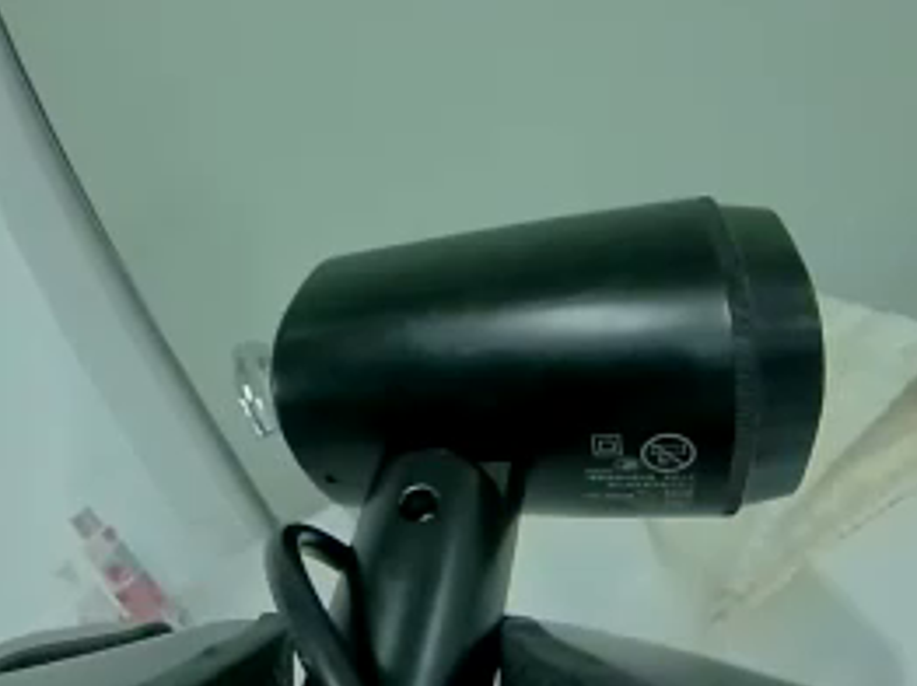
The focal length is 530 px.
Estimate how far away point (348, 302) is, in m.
0.13
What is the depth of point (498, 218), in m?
0.68
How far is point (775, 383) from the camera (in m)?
0.10
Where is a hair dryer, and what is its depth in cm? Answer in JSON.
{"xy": [544, 362], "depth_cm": 11.4}
